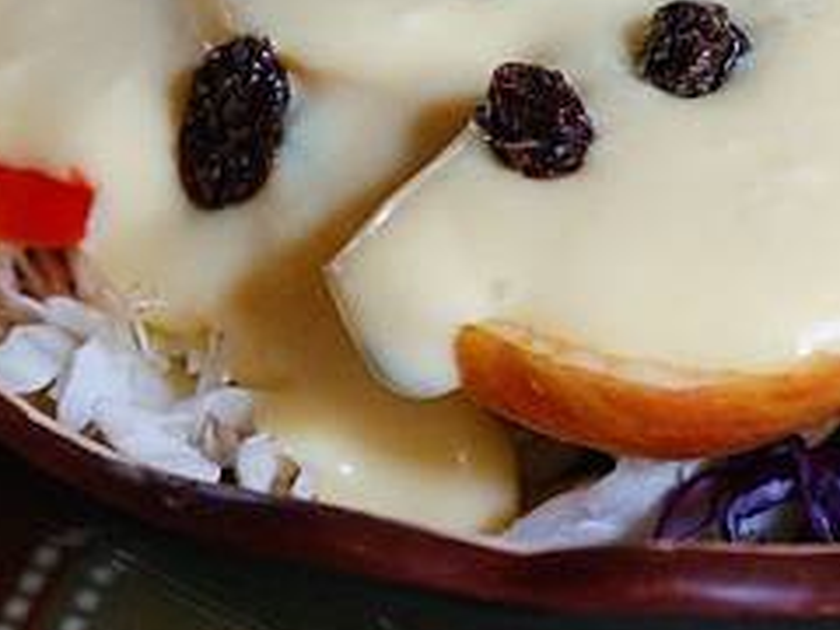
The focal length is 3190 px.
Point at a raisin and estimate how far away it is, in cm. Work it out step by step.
Position in the image: (232, 120)
Endpoints: (211, 204), (253, 36)
Span in pixels = √((253 - 211)² + (204 - 36)²) = 173 px
Actual span ≈ 1.5 cm
Depth = focal length × actual span / span in pixels = 3190 × 1.5 / 173 = 27.7 cm
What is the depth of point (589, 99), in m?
0.262
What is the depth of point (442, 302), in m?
0.249
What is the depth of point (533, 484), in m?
0.267
